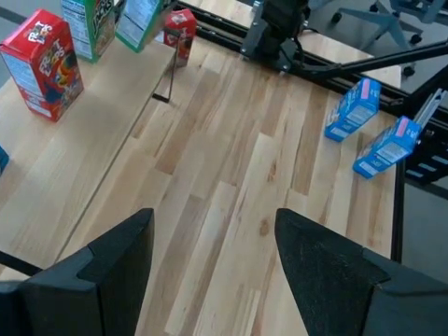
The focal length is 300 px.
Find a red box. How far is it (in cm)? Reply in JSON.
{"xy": [36, 51], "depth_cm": 32.3}
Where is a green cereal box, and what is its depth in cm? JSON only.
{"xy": [89, 14], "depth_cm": 40.0}
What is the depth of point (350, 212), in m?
0.607
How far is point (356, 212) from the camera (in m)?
0.609
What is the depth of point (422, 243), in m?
1.564
